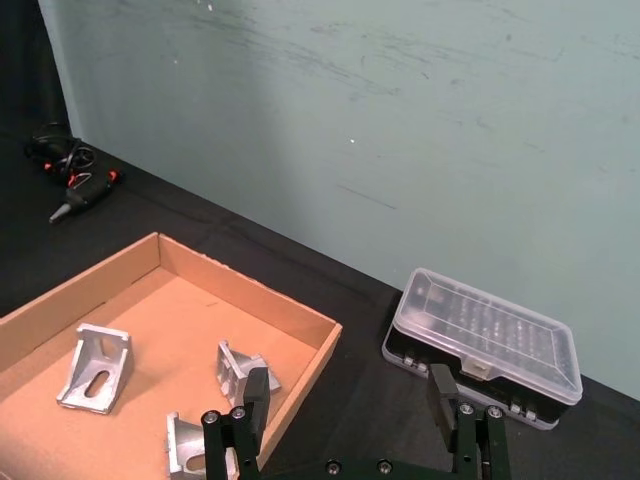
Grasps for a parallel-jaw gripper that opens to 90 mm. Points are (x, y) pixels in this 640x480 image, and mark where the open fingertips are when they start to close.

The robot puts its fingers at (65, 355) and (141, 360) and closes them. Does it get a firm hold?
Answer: Yes

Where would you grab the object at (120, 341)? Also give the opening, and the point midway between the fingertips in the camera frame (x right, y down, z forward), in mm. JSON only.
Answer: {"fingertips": [[56, 365], [140, 375]], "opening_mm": 59, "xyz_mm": [-160, 94, 285]}

